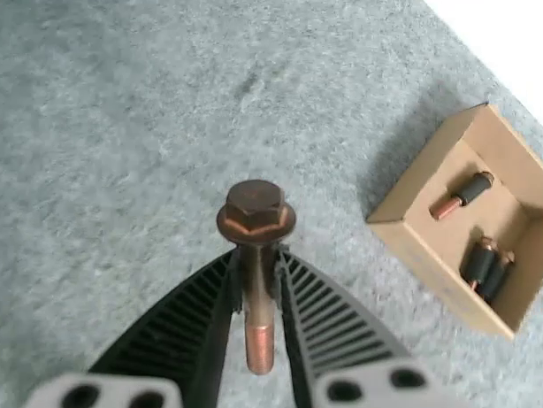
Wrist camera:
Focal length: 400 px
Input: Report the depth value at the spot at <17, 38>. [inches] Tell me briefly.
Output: The z-distance from the camera to the spot at <17, 38> is 11.6 inches.
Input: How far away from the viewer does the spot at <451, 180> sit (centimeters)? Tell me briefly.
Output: Along the camera's viewing axis, the spot at <451, 180> is 39.1 centimeters out.
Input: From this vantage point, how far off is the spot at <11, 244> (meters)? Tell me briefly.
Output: The z-distance from the camera to the spot at <11, 244> is 0.279 meters.
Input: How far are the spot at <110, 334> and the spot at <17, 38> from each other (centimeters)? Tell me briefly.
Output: The spot at <110, 334> and the spot at <17, 38> sit about 22.9 centimeters from each other.
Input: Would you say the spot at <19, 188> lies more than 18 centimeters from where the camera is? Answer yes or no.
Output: yes
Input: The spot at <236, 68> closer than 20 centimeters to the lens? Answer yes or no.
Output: no
